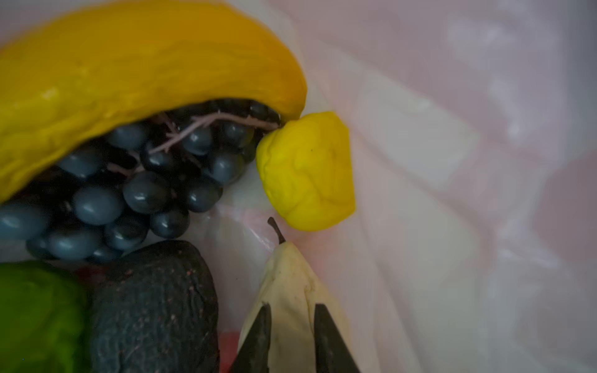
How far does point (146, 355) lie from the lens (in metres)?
0.088

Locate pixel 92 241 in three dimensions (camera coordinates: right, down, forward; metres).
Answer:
(-0.094, 0.020, 0.097)

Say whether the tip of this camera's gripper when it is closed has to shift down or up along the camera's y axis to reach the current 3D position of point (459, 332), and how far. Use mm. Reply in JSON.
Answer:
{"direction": "down", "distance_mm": 73}

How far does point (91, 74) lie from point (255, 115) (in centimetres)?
6.5

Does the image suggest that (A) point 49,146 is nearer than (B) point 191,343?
Yes

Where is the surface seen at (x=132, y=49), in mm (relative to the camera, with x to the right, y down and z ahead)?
(-50, -43, 66)

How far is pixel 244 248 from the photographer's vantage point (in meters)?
0.151

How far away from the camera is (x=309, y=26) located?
7.85 inches

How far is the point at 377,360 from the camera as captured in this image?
0.557 ft

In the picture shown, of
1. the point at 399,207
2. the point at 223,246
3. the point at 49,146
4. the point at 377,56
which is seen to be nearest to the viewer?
the point at 49,146

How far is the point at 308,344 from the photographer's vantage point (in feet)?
0.272

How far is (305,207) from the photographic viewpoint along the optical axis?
0.113 m

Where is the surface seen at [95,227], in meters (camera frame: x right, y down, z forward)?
(-0.093, 0.014, 0.099)

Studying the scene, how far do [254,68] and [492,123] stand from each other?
335 mm

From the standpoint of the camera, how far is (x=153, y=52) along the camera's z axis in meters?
0.067

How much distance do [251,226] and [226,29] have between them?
0.363ft

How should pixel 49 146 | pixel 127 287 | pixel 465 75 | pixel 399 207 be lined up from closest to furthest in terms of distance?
pixel 49 146 → pixel 127 287 → pixel 399 207 → pixel 465 75

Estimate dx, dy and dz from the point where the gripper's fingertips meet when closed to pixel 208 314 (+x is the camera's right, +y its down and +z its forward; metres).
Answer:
(-0.043, 0.006, 0.011)

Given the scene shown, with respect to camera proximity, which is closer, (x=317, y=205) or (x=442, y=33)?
(x=317, y=205)

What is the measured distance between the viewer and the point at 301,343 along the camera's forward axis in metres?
0.083

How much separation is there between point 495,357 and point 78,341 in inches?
13.23

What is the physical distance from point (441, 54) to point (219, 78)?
298mm

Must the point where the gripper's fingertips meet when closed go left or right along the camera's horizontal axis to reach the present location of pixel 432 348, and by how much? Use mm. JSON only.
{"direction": "right", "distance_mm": 126}

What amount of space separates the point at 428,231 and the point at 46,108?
262 mm

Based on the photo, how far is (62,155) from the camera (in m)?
0.078

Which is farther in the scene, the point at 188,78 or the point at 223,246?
the point at 223,246

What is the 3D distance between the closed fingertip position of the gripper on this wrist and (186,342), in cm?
5.1
